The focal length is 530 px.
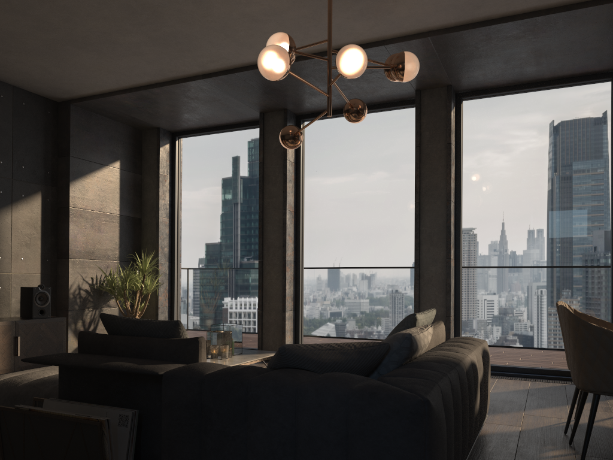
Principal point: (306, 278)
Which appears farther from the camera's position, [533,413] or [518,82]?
[518,82]

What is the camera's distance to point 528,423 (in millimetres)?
3608

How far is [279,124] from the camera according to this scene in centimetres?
636

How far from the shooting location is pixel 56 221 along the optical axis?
6.23 metres

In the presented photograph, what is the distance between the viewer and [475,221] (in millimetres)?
5661

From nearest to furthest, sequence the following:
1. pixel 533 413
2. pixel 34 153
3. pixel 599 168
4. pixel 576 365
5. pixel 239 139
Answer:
pixel 576 365 → pixel 533 413 → pixel 599 168 → pixel 34 153 → pixel 239 139

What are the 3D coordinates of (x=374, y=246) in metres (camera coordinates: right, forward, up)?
(0.79, 6.13, 0.37)

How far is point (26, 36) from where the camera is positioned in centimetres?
456

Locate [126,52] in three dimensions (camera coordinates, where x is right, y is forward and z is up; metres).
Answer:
(-1.66, 4.87, 2.08)

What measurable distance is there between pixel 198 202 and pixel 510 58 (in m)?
4.18

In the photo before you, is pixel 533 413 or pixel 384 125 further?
pixel 384 125

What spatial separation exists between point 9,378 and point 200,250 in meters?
4.10

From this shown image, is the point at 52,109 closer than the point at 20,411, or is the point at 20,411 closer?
the point at 20,411

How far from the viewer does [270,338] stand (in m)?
6.39

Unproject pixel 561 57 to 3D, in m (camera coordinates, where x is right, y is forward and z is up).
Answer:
(2.32, 4.80, 2.01)

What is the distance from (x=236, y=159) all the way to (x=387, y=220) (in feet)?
7.29

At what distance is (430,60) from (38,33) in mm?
3459

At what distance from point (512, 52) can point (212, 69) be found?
9.25ft

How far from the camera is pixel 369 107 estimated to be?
20.1ft

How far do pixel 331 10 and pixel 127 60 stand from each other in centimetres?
244

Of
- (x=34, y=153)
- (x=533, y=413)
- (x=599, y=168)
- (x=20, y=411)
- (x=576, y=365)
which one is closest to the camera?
(x=20, y=411)

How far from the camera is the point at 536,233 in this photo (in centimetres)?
541

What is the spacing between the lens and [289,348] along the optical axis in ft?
6.98
